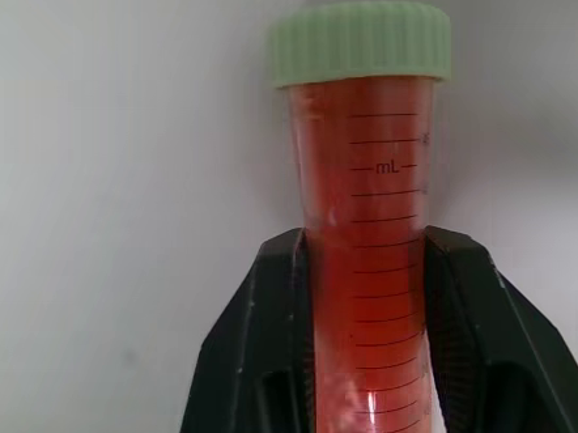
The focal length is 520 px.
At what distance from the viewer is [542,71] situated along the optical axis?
0.322 ft

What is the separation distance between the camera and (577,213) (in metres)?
0.105

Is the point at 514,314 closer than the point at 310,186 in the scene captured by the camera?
Yes

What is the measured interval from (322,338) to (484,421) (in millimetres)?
37

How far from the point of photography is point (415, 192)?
9.0 cm

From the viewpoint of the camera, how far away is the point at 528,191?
105 mm

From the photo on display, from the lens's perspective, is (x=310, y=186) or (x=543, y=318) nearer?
(x=543, y=318)

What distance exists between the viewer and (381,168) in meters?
0.086

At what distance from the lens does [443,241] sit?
9.0 cm

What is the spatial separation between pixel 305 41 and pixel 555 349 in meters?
0.058

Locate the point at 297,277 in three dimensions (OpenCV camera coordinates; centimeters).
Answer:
(0.1, 1.0, 8.2)

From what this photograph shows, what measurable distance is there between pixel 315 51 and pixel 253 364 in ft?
0.161

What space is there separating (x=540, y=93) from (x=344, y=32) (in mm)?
45

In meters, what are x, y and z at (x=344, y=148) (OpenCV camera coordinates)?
(0.009, -0.011, 0.085)

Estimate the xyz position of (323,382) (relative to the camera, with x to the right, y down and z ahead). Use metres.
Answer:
(0.007, 0.032, 0.100)

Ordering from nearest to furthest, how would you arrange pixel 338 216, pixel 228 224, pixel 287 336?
pixel 287 336
pixel 338 216
pixel 228 224

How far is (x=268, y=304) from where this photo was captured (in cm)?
7.4

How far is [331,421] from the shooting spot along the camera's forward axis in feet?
0.335

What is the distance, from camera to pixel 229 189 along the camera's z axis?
4.38 inches

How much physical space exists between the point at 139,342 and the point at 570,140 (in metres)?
0.106

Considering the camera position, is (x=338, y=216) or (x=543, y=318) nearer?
(x=543, y=318)

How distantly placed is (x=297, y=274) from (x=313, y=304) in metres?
0.016

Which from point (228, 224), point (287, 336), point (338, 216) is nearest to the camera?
point (287, 336)
